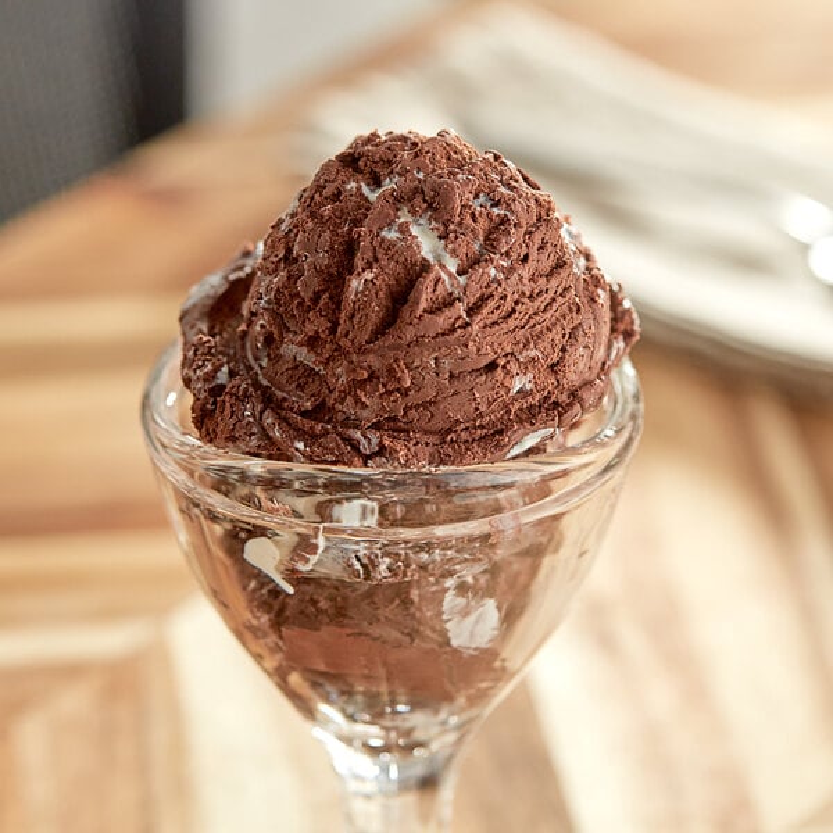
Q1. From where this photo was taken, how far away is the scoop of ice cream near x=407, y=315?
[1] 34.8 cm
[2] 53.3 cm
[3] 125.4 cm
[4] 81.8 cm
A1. [1]

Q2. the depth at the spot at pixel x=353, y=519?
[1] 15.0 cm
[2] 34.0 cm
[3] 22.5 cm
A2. [2]

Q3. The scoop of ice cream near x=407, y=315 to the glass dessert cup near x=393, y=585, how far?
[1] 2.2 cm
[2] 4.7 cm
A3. [2]

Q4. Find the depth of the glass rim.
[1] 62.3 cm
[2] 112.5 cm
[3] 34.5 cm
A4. [3]

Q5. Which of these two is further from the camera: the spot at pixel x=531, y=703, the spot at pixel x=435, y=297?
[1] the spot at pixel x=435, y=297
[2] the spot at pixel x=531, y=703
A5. [2]

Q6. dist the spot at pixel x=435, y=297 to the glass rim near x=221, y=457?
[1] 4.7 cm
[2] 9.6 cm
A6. [1]

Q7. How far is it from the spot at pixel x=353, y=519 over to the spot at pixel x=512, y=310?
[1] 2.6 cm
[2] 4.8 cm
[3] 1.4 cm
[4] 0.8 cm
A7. [2]

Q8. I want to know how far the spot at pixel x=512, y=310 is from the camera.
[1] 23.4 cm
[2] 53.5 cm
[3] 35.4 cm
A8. [3]

